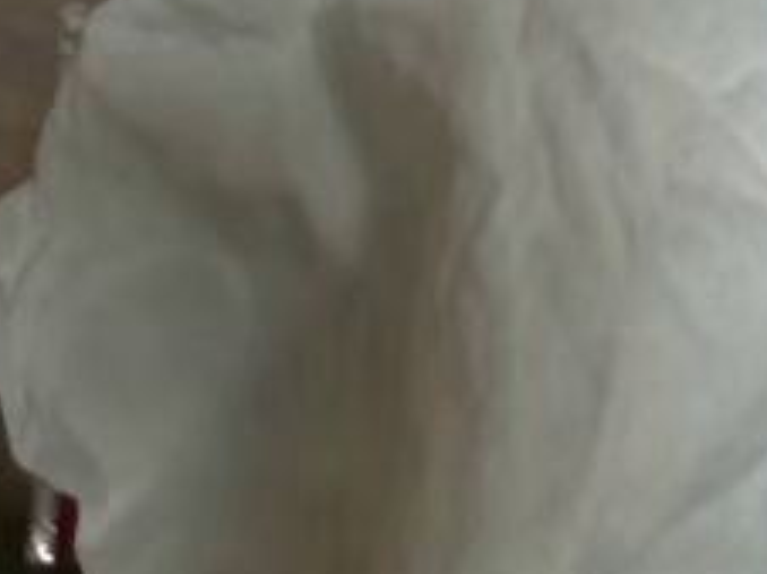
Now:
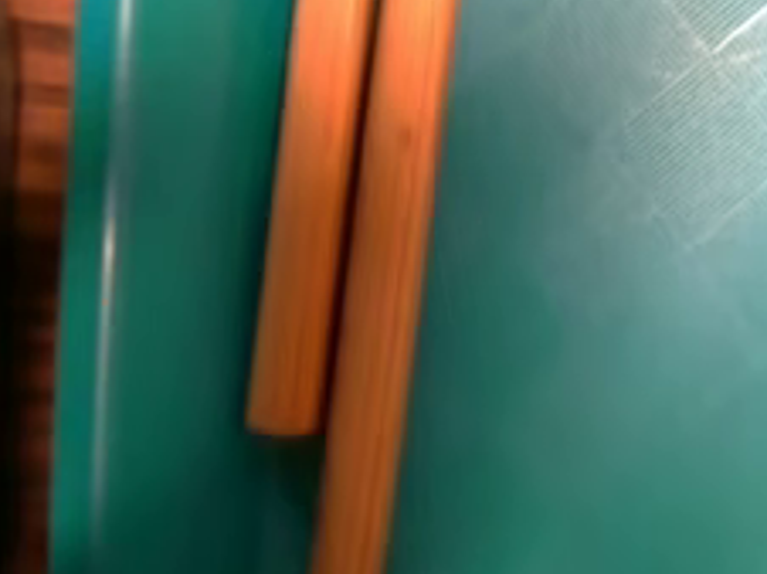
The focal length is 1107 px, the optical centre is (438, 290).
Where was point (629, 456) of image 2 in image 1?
out of view
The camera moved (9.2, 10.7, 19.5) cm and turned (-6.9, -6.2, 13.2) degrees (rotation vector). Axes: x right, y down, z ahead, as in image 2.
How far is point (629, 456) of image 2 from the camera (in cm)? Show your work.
Same point in image 1: out of view, so can't triangulate
Depth by eye: about 10.7 cm
